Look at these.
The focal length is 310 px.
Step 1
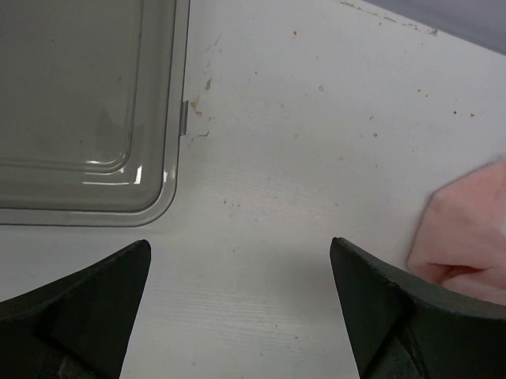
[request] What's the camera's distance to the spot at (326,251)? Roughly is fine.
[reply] about 0.43 m
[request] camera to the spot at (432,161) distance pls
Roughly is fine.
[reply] about 0.49 m
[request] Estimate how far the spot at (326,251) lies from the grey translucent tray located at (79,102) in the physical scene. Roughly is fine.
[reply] about 0.36 m
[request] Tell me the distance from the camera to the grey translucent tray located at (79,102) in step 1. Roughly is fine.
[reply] about 0.36 m
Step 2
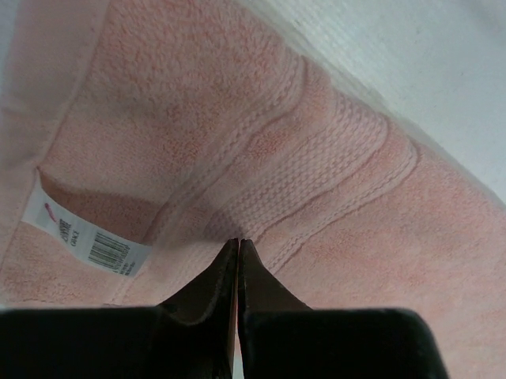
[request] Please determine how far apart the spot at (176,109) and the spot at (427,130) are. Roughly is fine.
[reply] about 0.11 m
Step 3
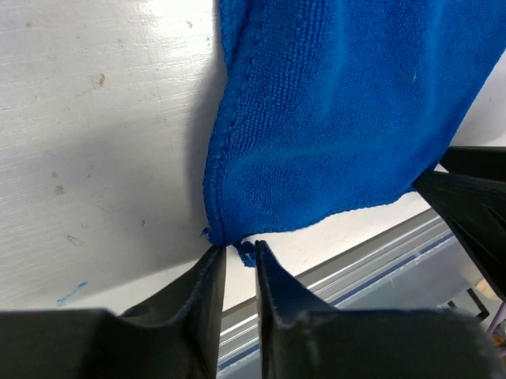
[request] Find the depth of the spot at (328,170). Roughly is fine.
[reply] about 0.14 m
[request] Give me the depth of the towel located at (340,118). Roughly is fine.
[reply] about 0.12 m
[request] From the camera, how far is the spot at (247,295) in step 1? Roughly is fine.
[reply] about 0.40 m
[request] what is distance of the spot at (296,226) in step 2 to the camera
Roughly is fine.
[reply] about 0.16 m
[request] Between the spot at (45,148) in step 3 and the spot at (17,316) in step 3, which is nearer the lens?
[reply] the spot at (17,316) in step 3
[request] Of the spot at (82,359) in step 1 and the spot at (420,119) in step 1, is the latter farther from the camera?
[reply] yes
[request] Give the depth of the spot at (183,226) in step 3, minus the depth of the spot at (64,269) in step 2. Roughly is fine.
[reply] -0.03 m
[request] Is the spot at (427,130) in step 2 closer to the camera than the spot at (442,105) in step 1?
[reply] yes
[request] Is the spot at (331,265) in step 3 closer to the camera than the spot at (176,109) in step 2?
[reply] no
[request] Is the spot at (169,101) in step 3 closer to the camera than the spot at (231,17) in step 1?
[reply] yes
